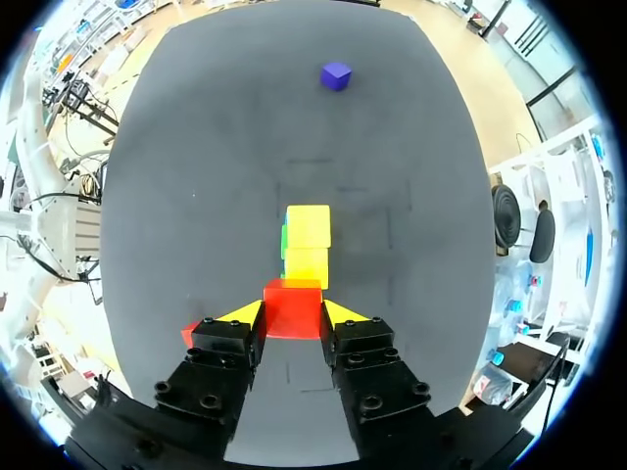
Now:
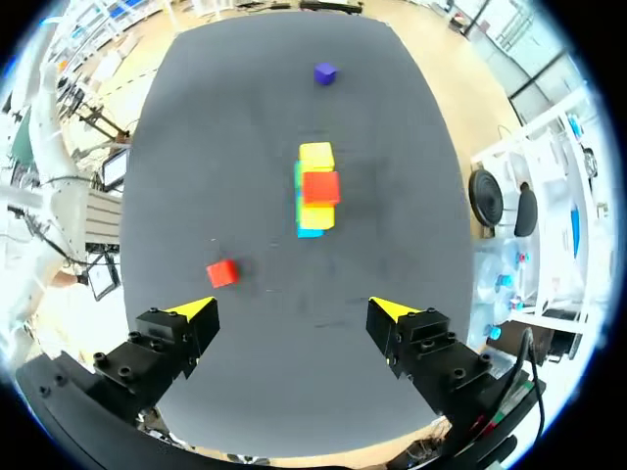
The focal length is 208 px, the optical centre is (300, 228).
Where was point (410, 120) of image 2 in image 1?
[441, 142]
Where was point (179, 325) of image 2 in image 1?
on the gripper
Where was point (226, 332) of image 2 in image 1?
hidden
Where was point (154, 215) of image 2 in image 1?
[129, 251]
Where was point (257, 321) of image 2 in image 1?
hidden
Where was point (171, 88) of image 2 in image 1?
[152, 93]
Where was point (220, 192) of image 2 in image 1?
[195, 234]
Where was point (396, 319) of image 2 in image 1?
on the gripper
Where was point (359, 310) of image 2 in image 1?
hidden
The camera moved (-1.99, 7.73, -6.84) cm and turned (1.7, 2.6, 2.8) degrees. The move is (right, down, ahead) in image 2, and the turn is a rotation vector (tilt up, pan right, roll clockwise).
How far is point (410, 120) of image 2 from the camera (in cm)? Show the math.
Same point in image 1: (441, 142)
Lens distortion: too large to triangulate
Estimated depth ≈ 32.1 cm
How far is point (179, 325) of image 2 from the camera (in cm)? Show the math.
Same point in image 1: it moves with the camera, so can't triangulate
Estimated depth ≈ 6.3 cm
